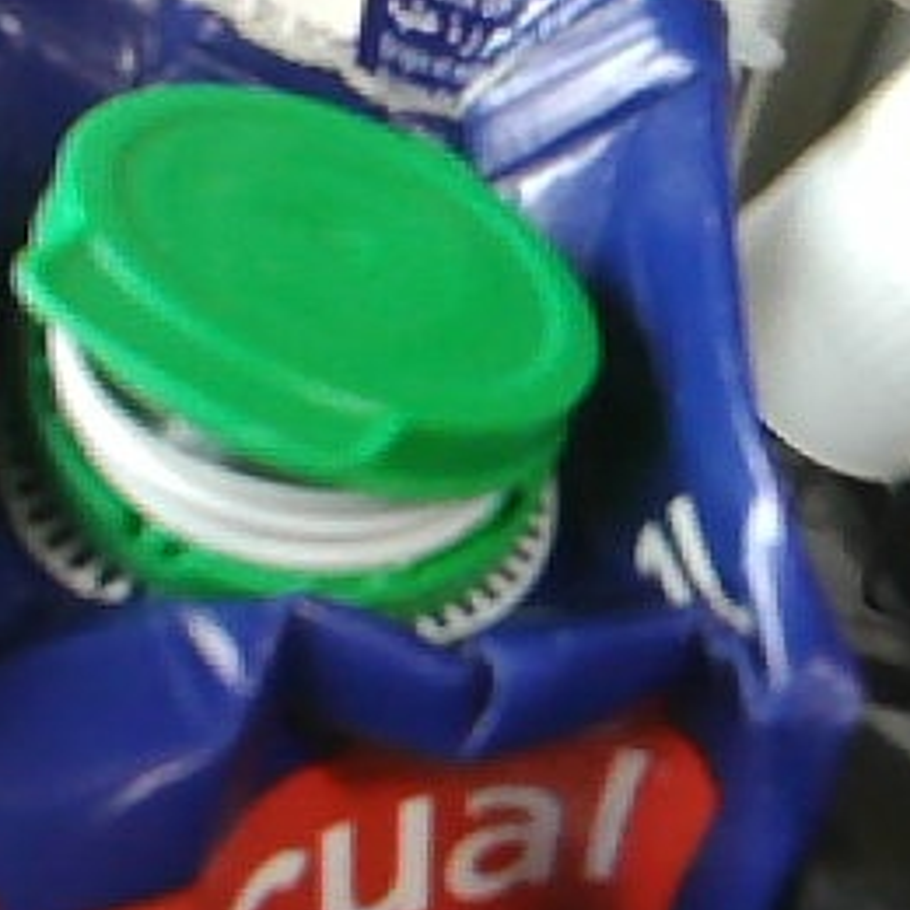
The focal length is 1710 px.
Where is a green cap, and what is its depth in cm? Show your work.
Position in the image: (281, 267)
Edge pixels: (48, 192), (582, 392)
Size in pixels = √((582 − 48)² + (392 − 192)²) = 570 px
True size ≈ 2.6 cm
Depth = focal length × true size ÷ size in pixels = 1710 × 2.6 ÷ 570 = 7.8 cm
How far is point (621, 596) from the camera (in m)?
0.09
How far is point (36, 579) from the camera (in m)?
0.08
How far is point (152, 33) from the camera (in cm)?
9.6
